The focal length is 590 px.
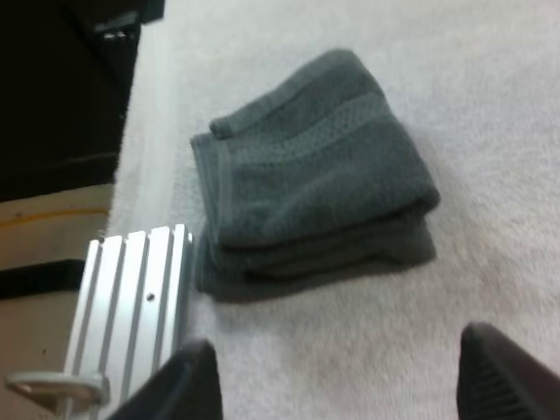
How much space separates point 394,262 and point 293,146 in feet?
0.367

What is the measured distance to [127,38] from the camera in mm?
753

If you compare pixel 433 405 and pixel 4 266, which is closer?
pixel 433 405

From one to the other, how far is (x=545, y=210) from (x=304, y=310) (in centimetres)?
17.7

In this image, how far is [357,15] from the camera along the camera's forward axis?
0.601 m

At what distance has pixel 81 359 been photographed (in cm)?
41.1

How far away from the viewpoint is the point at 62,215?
2.267 metres

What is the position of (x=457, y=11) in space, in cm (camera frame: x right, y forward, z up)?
(16.7, 56.1, 18.8)

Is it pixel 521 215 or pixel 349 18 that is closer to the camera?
pixel 521 215

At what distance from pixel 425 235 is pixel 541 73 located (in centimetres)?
20.1

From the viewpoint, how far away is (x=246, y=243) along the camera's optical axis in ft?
1.237

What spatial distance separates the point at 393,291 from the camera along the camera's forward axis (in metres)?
0.391

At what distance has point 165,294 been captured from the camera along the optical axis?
42.4 centimetres

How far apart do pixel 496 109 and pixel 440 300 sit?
18.0cm

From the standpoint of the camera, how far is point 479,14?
0.549m

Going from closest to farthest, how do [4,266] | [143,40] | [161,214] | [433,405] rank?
1. [433,405]
2. [161,214]
3. [143,40]
4. [4,266]

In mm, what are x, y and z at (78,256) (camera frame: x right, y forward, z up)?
(-702, 2111, -164)

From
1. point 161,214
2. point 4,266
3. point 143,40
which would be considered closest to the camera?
point 161,214

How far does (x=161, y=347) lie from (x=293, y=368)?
0.299ft

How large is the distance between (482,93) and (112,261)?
32.4 cm

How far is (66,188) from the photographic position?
7.693 ft

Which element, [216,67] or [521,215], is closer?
[521,215]

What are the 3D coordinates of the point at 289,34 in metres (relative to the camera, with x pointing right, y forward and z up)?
(0.010, 0.612, 0.179)
